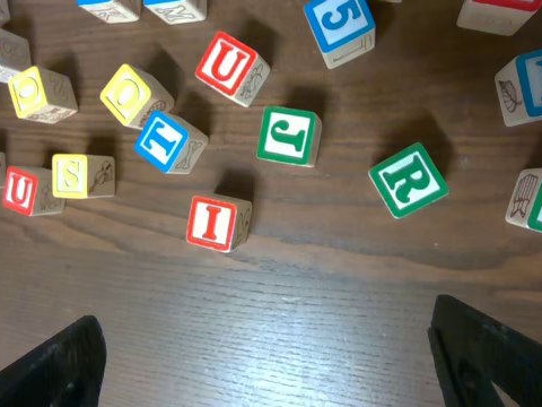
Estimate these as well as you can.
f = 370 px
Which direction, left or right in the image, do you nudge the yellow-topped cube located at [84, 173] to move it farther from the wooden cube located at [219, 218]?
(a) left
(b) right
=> a
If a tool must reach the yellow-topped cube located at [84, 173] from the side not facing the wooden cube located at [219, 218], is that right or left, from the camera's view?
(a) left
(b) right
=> a
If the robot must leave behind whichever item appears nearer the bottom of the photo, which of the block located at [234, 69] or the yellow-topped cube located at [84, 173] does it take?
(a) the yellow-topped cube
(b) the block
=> b
